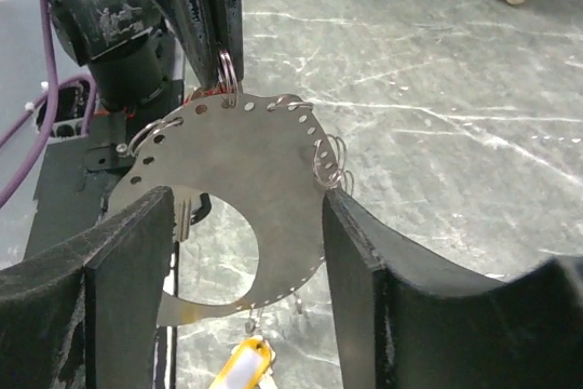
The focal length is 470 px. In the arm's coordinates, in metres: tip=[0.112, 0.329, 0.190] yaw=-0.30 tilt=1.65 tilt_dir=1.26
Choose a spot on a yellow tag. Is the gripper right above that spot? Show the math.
Yellow tag: pixel (246, 367)
Spot straight below the gripper: (293, 384)
Gap right in the picture ≈ -0.027 m
Gap up in the picture ≈ 0.010 m
Picture right, in the arm's axes = (cos(yaw), sin(yaw)) = (cos(-0.30), sin(-0.30)) = (0.955, -0.296)
Picture up, in the arm's axes = (-sin(yaw), cos(yaw)) = (0.296, 0.955)
Move = gap right × picture right + gap up × picture up = -0.027 × (0.955, -0.296) + 0.010 × (0.296, 0.955) = (-0.023, 0.018) m
Goal = tip + move = (0.112, 0.329) + (-0.023, 0.018) = (0.089, 0.347) m
Distance to move = √((-0.023)² + 0.018²) = 0.029 m
Lined up (within 0.02 m)? 0.029 ≥ 0.02, so no
